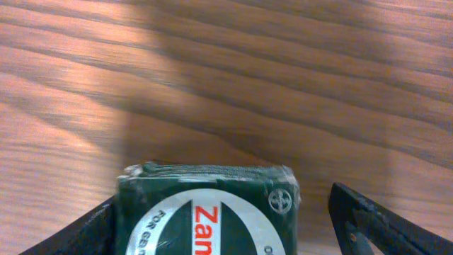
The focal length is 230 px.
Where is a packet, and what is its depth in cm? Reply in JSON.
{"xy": [197, 210], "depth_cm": 7.4}
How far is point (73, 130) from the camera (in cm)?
10.8
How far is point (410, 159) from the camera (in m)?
0.097
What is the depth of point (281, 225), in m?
0.074
